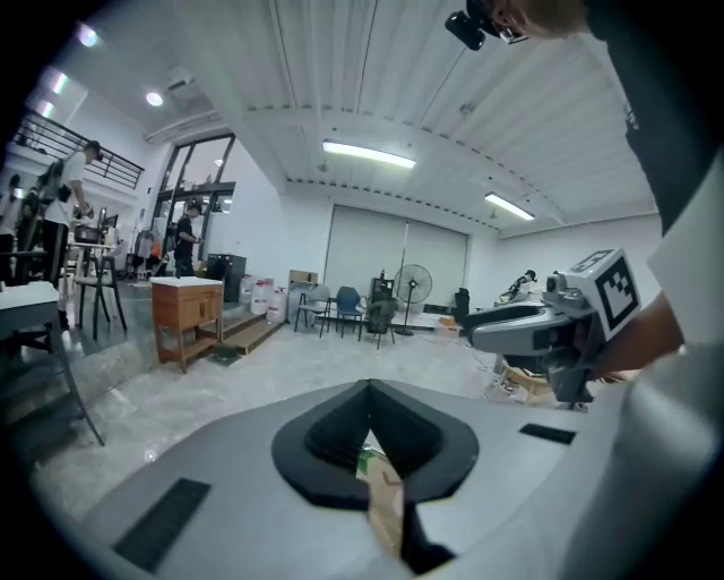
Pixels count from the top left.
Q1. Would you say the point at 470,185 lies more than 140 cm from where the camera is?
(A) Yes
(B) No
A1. (A) Yes

